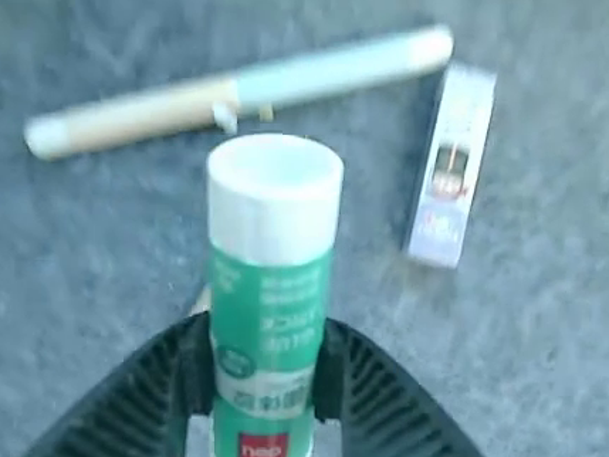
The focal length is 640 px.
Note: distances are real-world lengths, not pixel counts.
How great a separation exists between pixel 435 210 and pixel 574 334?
6.4 centimetres

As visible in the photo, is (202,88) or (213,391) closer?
(213,391)

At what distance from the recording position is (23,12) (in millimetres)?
220

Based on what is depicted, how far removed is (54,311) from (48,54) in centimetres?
8.8

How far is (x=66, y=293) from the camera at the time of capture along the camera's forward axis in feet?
0.698

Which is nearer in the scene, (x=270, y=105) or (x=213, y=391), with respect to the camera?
(x=213, y=391)

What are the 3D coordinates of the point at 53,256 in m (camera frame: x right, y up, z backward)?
(-0.084, -0.009, -0.214)

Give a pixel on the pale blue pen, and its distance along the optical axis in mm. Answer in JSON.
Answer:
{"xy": [242, 95], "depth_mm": 209}

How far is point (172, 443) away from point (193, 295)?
4.62 inches

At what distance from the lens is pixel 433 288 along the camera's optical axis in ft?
0.699

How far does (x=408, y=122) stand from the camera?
0.217 meters

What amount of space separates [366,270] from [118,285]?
0.272 ft

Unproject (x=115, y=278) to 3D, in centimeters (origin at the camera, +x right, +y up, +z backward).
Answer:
(-6.3, -1.7, -21.3)

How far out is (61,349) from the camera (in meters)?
0.211

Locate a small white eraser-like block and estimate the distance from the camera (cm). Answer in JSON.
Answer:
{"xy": [450, 165], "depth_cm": 20.1}

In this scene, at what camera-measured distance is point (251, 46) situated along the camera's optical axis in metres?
0.219

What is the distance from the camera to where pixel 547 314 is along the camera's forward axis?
0.697ft

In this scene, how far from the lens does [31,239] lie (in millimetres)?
214
